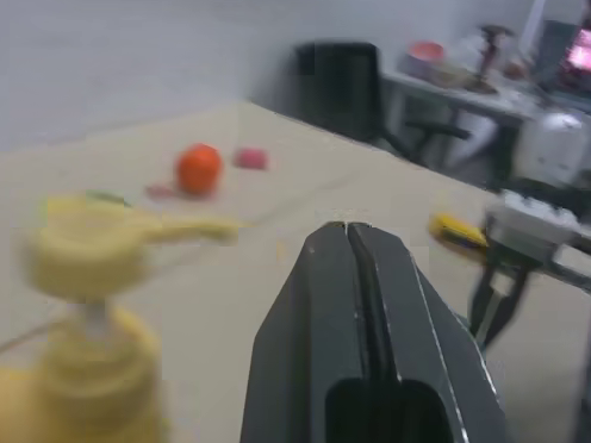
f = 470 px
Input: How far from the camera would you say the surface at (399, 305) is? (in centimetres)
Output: The distance from the camera to the surface at (399, 305) is 6.7 centimetres.
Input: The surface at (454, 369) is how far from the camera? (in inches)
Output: The surface at (454, 369) sits 2.4 inches from the camera.
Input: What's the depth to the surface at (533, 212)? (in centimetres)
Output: From where the picture was taken, the surface at (533, 212) is about 31.1 centimetres away.
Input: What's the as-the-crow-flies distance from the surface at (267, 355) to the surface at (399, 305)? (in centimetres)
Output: A string stretched from the surface at (267, 355) to the surface at (399, 305) would measure 2.0 centimetres.
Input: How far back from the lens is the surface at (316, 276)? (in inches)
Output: Measured from the camera, the surface at (316, 276) is 2.8 inches away.
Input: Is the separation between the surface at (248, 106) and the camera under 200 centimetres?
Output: Yes
